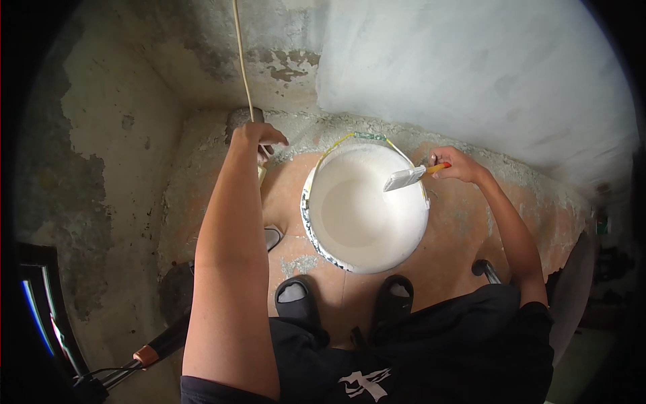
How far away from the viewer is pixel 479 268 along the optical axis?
615 mm

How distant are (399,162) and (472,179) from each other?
7.18 inches

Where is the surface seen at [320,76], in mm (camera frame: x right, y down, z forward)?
(-29, -328, 488)

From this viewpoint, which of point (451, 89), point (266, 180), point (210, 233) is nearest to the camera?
point (210, 233)

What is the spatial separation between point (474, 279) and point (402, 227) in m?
0.48

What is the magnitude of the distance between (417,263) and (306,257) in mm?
370

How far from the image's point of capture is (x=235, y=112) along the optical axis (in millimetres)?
624

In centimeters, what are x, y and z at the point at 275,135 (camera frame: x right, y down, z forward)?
(-11.1, -12.5, 38.9)

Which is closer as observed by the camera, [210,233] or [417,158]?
[210,233]

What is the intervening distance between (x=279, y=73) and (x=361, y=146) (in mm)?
303

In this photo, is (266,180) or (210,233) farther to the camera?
(266,180)

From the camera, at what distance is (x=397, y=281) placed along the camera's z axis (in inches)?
22.87

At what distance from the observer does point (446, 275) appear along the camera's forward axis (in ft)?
2.09

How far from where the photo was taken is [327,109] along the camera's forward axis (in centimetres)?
64.4

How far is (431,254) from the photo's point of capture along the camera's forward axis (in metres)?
0.65

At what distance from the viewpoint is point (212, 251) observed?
158 mm

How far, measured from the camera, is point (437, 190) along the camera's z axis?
0.69 metres

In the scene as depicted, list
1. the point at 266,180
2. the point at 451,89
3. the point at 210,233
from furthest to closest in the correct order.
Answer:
the point at 266,180
the point at 451,89
the point at 210,233

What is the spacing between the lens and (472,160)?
33.8 cm

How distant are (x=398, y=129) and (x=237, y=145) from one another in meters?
0.60

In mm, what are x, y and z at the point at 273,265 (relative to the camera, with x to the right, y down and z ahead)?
(-174, 204, 591)

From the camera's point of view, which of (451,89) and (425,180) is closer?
(451,89)

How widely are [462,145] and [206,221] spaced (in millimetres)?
919
